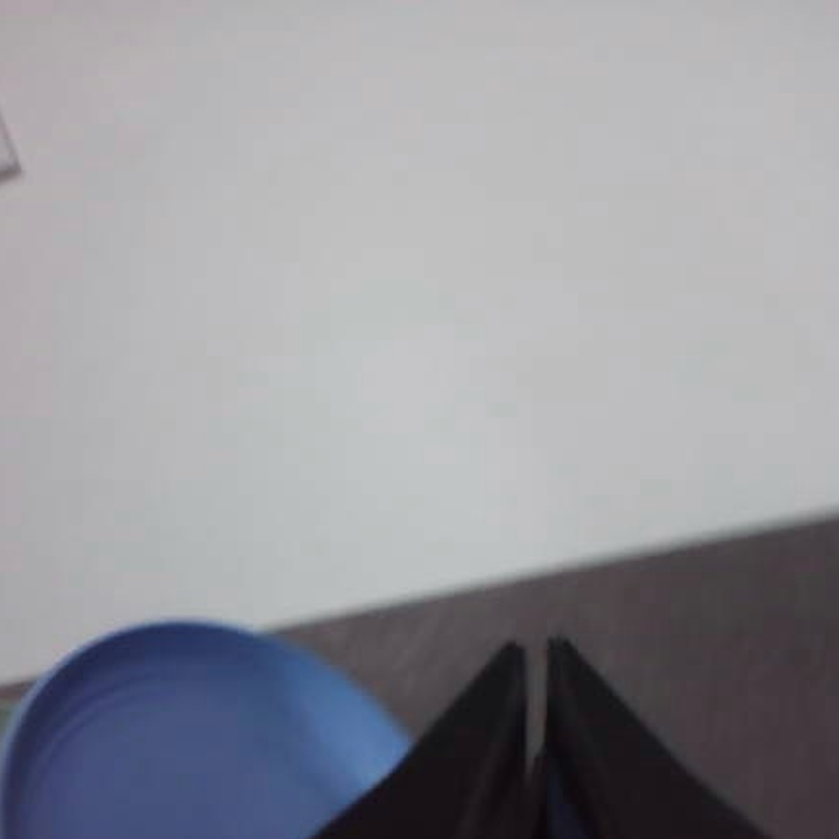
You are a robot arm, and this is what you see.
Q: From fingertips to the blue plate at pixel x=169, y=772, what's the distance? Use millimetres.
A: 274
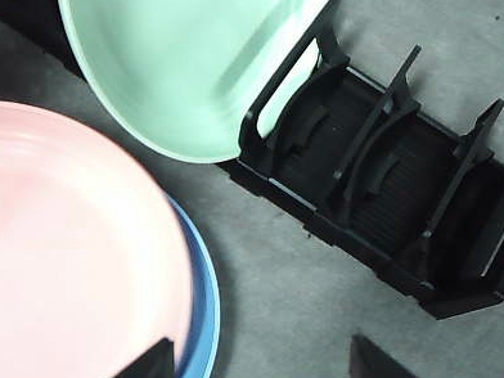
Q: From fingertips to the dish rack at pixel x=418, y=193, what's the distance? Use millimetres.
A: 294
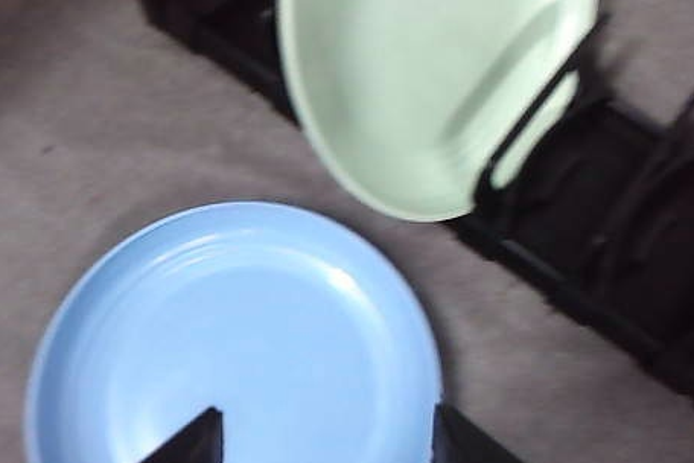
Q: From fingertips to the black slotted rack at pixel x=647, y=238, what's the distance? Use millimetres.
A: 299
